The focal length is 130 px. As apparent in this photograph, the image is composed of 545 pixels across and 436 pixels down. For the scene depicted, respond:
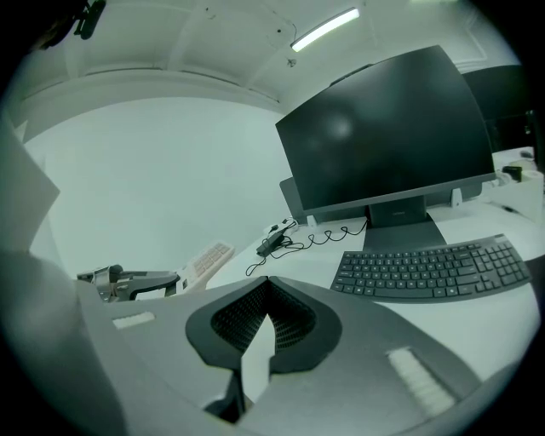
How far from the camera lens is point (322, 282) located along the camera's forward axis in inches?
10.13

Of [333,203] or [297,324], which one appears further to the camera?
[333,203]

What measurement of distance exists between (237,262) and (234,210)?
0.697 meters

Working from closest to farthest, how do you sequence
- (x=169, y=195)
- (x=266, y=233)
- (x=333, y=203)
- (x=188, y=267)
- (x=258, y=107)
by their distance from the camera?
(x=188, y=267), (x=333, y=203), (x=266, y=233), (x=169, y=195), (x=258, y=107)

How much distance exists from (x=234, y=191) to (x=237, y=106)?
1.203 metres

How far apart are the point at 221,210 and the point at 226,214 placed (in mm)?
47

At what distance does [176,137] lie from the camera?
2.860ft

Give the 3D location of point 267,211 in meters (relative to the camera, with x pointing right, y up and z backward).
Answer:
(-0.059, 0.056, -1.348)

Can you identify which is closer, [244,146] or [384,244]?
[384,244]

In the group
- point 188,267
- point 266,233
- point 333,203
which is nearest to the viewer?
point 188,267

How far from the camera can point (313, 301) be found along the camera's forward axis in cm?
6.6

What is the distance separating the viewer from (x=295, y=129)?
303 millimetres

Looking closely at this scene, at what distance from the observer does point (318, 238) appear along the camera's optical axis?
432mm

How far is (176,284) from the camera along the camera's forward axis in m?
0.166

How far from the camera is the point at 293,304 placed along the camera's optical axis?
73mm

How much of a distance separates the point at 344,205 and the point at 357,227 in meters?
0.141

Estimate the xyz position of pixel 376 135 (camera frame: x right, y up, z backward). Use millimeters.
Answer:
(211, 166, -194)

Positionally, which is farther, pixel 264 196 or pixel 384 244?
pixel 264 196

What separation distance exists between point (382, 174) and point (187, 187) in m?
1.163

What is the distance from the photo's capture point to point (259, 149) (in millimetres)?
1410

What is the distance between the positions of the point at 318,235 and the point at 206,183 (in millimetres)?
989

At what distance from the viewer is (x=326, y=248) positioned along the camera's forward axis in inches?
14.29

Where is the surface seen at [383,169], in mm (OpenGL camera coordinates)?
(229, 100, -210)
